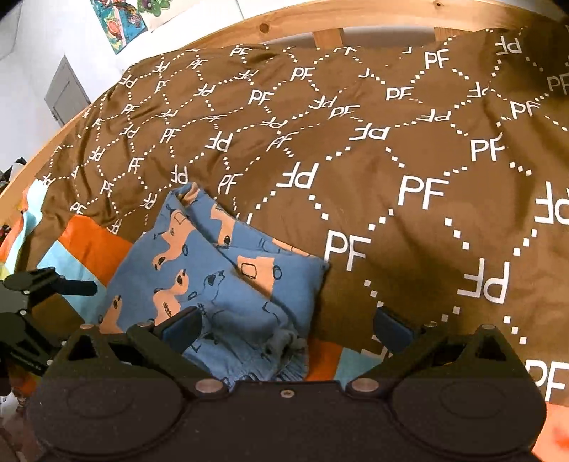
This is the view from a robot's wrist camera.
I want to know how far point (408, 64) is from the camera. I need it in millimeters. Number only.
249
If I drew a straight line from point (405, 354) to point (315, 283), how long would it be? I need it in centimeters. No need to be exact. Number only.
11
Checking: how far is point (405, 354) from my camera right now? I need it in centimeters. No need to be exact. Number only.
7
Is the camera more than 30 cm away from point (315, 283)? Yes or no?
No
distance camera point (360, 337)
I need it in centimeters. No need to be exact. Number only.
16
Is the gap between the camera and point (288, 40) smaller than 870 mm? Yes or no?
Yes
